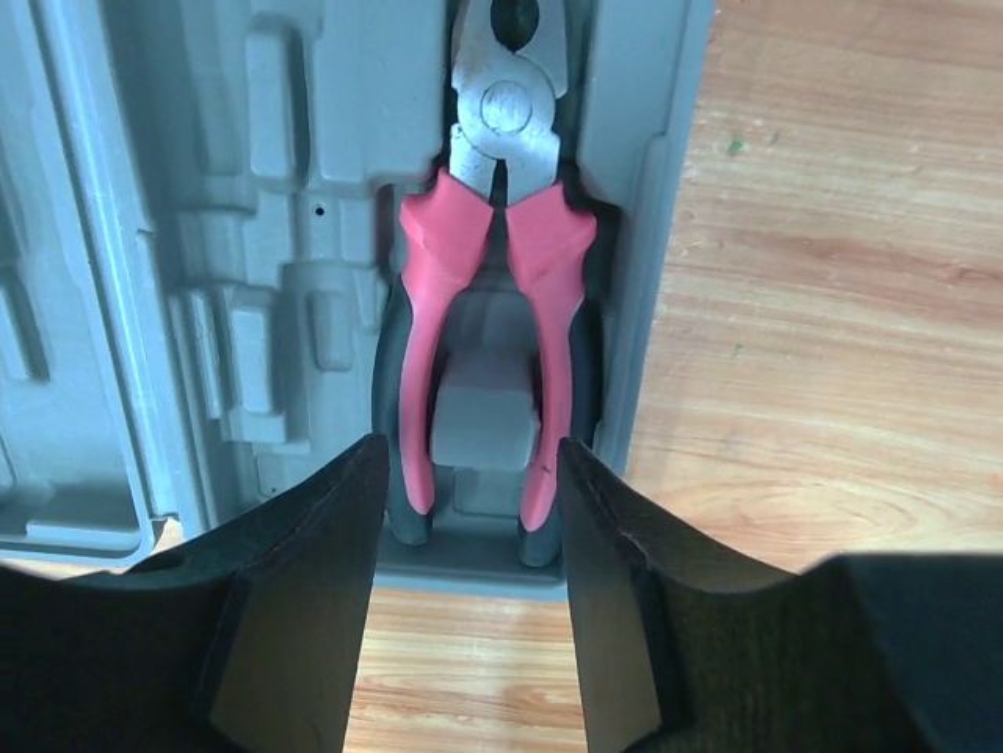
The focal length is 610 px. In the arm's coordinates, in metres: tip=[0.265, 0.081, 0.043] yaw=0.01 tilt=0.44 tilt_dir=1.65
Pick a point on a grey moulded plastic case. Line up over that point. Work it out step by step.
Grey moulded plastic case: at (210, 157)
Where the gripper would land: (473, 429)
Error right in the image ≈ -0.061 m
Error up in the image ≈ 0.067 m
Image right, in the arm's axes = (cos(yaw), sin(yaw)) = (cos(0.01), sin(0.01)) = (1.000, 0.010)
Image up, in the arm's axes = (-sin(yaw), cos(yaw)) = (-0.010, 1.000)
Move = error right × image right + error up × image up = -0.061 × (1.000, 0.010) + 0.067 × (-0.010, 1.000) = (-0.062, 0.066) m
Target = tip + move = (0.265, 0.081) + (-0.062, 0.066) = (0.203, 0.147) m
Length of the move = √((-0.062)² + 0.066²) = 0.091 m
Lined up before moving (within 0.02 m)? 0.091 ≥ 0.02, so no
